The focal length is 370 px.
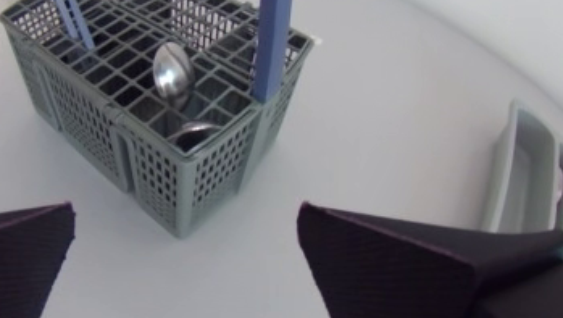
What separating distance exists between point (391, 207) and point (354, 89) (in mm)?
157

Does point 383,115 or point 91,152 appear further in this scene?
point 383,115

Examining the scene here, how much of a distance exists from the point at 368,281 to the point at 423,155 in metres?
0.356

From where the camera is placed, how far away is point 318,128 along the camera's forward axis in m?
0.384

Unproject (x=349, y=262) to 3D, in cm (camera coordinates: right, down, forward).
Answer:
(1.6, 2.4, 8.2)

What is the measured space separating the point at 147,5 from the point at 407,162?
0.991 ft

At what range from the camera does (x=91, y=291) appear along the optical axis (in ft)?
0.774

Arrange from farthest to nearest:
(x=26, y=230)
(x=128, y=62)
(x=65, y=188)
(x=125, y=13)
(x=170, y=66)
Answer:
(x=65, y=188)
(x=125, y=13)
(x=128, y=62)
(x=170, y=66)
(x=26, y=230)

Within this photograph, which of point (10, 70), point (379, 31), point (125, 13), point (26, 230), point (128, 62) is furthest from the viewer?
point (379, 31)

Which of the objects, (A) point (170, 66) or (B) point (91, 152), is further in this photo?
(B) point (91, 152)

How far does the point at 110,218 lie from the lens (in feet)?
0.898

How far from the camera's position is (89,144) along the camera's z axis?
0.267m

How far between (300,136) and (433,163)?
160 mm

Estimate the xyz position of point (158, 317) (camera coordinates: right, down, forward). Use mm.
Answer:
(-83, 119, 242)

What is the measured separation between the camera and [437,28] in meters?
0.594

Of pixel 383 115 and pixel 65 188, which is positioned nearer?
pixel 65 188

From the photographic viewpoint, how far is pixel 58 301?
0.223 metres

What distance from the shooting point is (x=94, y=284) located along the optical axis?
24.0 cm

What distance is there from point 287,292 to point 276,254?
1.35 inches

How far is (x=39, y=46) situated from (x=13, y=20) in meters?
0.051

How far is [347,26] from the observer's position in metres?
0.518

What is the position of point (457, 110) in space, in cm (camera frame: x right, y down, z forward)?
(24.7, -5.8, 46.4)

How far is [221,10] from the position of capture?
0.884ft
